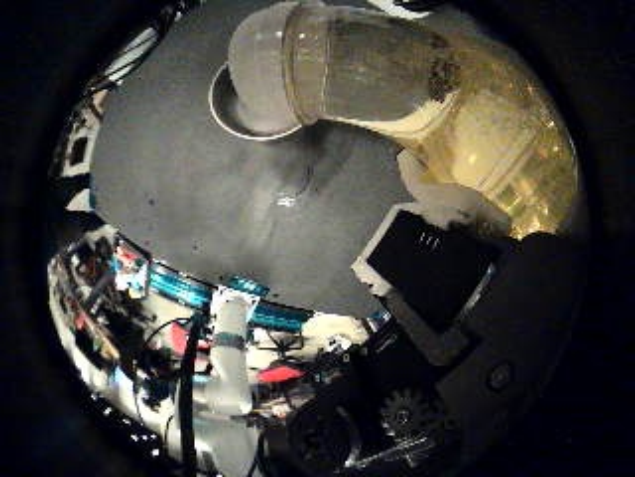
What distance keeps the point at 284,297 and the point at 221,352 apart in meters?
0.229

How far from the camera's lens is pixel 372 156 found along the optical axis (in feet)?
0.889

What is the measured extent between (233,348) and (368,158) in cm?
54.2

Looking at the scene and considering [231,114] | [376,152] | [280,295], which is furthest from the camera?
[280,295]

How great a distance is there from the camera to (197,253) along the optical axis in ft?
0.874

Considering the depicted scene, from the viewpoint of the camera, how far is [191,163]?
20.7 centimetres

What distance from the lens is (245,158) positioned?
228 mm

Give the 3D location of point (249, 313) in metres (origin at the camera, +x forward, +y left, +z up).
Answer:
(0.456, 0.223, -0.260)

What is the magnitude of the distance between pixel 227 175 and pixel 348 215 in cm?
23.8

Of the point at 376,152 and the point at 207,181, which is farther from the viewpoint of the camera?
the point at 376,152

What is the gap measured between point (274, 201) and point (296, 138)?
0.384 feet

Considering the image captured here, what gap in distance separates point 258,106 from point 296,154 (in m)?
0.104

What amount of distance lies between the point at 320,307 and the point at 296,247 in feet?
0.626

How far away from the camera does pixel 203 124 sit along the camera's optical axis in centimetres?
18.6

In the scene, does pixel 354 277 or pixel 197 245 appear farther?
pixel 354 277

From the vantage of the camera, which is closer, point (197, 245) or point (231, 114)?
point (231, 114)

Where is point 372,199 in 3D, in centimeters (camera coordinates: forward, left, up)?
(30.6, -11.7, 7.4)

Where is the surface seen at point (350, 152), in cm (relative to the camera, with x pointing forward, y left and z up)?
(26.1, -6.3, 15.4)

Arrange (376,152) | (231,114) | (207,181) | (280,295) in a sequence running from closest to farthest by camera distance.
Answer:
1. (231,114)
2. (207,181)
3. (376,152)
4. (280,295)

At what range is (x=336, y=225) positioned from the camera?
0.309 metres

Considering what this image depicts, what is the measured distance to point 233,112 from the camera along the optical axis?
0.586 feet

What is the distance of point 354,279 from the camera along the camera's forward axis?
0.375m

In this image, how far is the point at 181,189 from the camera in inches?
8.57
